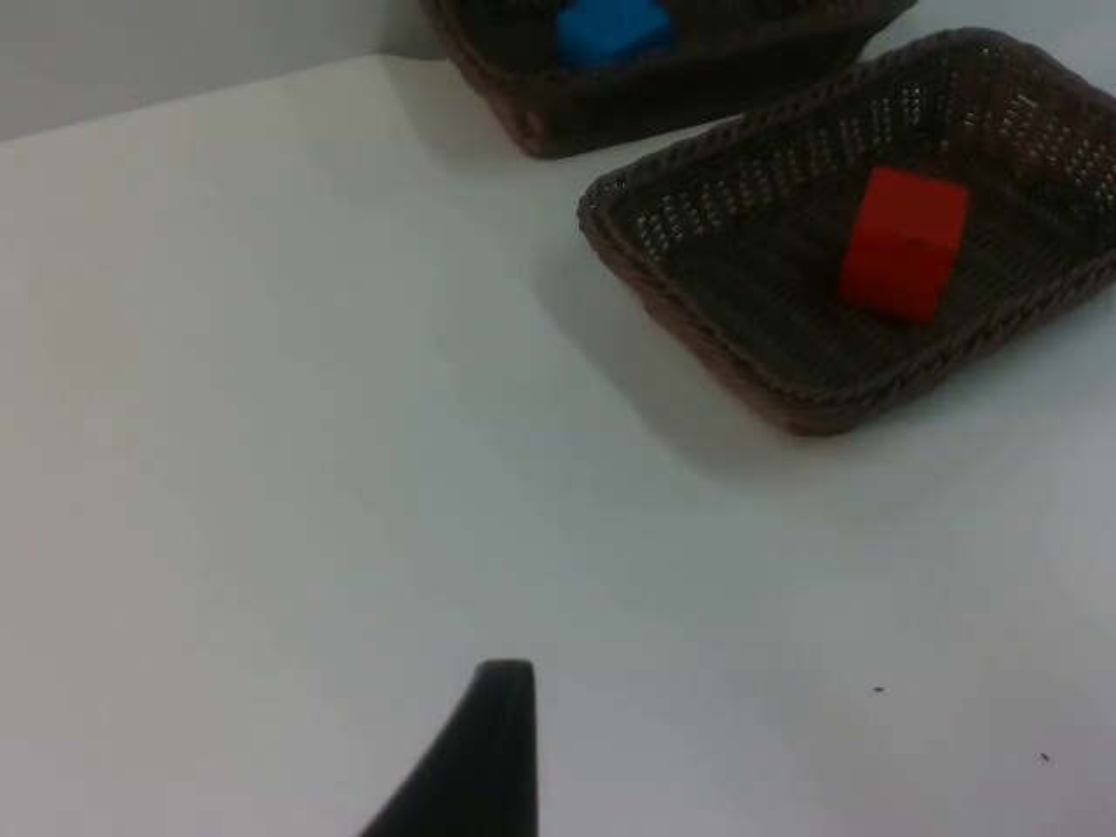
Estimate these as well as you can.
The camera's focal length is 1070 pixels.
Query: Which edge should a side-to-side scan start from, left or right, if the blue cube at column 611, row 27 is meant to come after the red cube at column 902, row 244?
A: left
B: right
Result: B
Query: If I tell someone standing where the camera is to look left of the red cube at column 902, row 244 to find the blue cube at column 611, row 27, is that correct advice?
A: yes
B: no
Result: A
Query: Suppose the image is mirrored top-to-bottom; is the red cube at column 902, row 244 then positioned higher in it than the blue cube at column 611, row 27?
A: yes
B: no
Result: A
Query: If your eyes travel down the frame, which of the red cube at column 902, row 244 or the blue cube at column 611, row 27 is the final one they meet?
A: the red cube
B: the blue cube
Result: A
